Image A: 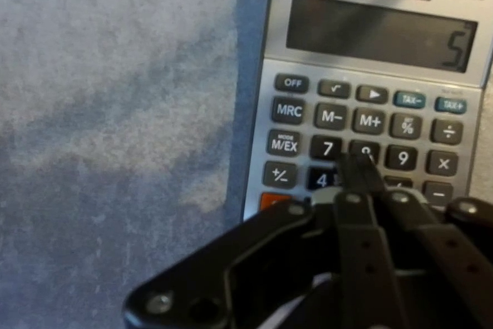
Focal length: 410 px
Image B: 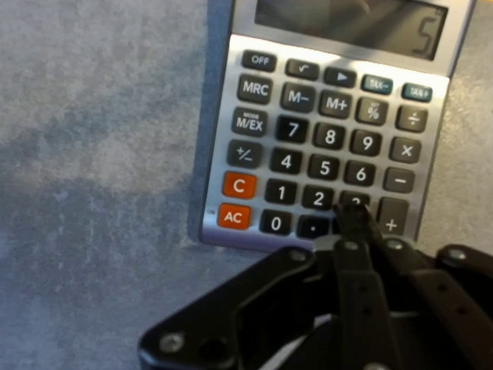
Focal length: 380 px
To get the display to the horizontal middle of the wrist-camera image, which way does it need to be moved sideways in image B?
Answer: Left.
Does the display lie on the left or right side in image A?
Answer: Right.
